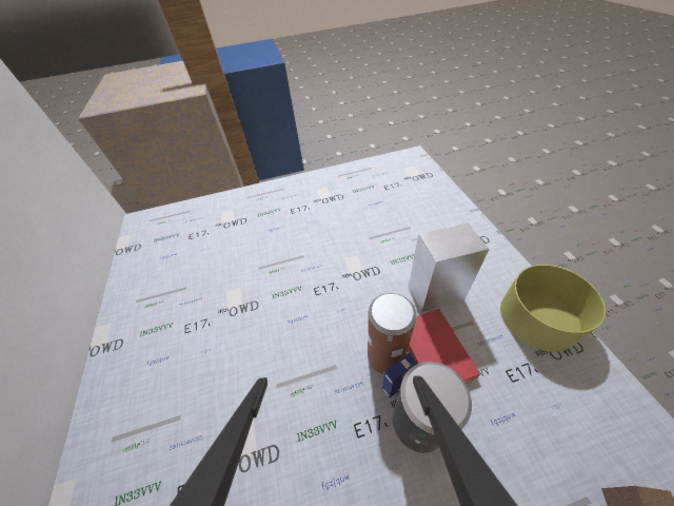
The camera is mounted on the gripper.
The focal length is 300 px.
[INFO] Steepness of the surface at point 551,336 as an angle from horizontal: 90 degrees
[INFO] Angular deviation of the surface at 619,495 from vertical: 0 degrees
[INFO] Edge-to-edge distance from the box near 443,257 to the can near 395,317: 6.8 cm
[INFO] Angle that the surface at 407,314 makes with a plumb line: 88 degrees
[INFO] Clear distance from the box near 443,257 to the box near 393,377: 10.2 cm
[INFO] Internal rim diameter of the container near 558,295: 10.5 cm
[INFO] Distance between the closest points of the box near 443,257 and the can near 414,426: 12.4 cm
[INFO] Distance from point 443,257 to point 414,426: 19.8 cm
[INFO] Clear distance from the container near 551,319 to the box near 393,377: 17.1 cm
